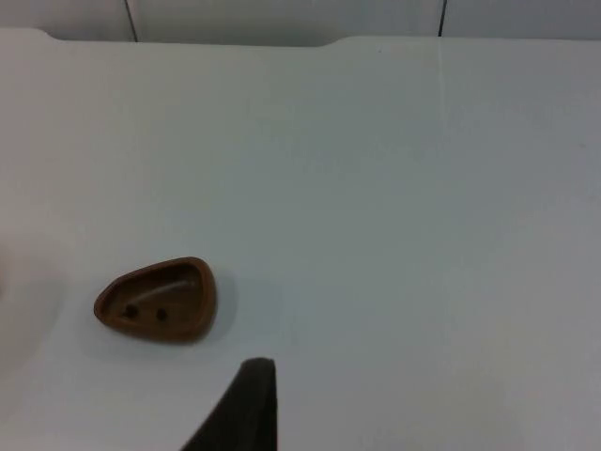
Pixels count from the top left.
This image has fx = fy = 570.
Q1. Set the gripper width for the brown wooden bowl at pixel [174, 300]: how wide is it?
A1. 6.1 centimeters, roughly.

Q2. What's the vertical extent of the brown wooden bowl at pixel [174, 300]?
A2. Its top is 2.4 centimeters up.

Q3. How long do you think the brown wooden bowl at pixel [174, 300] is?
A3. 9.3 centimeters end to end.

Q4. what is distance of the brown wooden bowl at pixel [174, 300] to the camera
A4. 46.3 centimeters or so.

